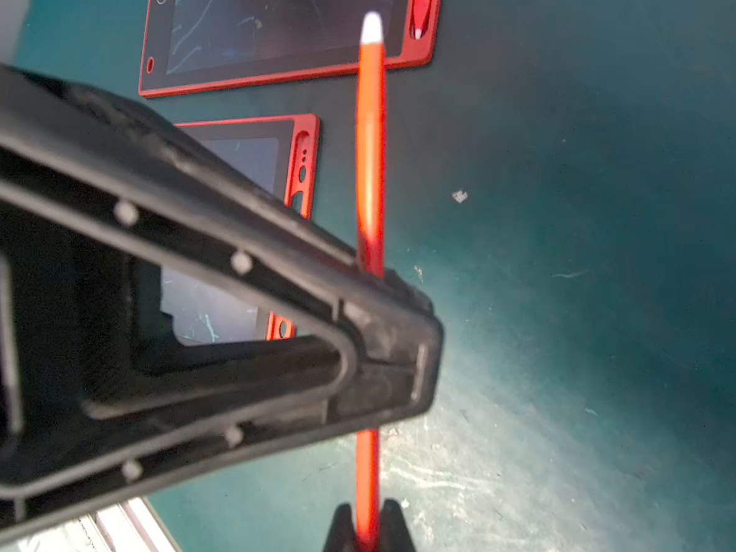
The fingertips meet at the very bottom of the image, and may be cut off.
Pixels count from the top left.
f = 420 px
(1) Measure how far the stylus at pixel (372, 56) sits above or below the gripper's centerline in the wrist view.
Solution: 0.090 metres up
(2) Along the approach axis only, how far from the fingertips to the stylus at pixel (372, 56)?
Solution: 0.029 metres
